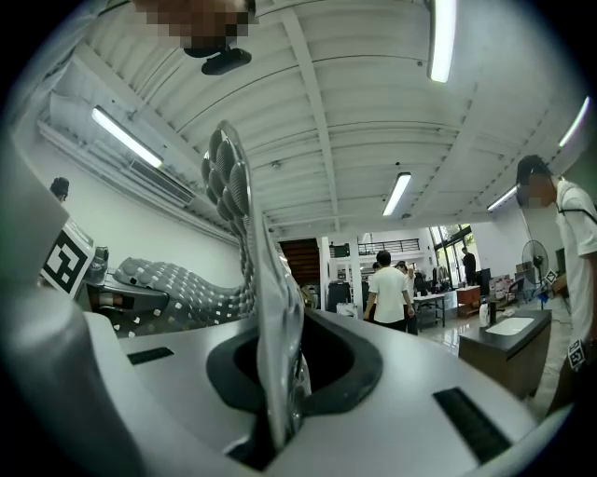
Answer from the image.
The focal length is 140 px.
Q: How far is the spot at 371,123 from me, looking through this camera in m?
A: 1.20 meters
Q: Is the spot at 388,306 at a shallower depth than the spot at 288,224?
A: yes
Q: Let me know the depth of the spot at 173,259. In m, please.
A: 2.36 meters
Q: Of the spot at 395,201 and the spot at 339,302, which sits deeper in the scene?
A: the spot at 339,302
